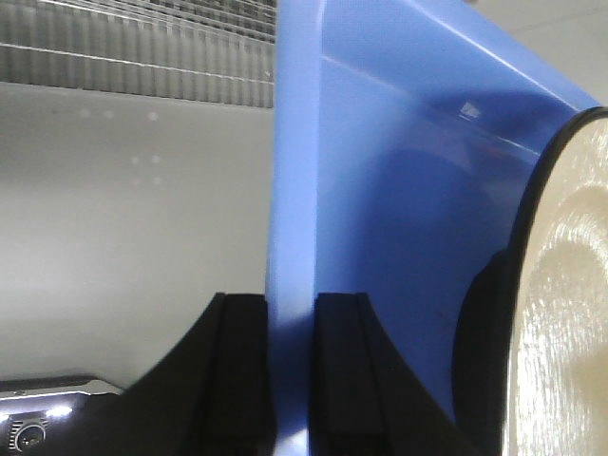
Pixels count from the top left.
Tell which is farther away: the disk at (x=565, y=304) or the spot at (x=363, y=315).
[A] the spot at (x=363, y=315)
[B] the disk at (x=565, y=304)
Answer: B
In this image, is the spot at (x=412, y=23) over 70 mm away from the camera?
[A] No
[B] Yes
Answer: B
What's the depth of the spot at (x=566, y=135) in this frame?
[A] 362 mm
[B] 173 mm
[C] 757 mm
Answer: B
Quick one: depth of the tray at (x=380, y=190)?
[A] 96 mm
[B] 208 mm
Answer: B
